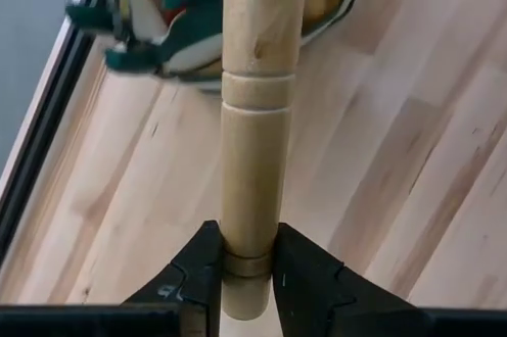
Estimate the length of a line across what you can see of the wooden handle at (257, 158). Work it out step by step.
True span ≈ 1.5 cm
Opposite edges: (222, 157), (284, 160)
Span in pixels = √((284 − 222)² + (160 − 157)²) = 62 px
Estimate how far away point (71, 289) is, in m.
0.381
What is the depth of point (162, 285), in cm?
6.6
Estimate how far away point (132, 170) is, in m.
0.363
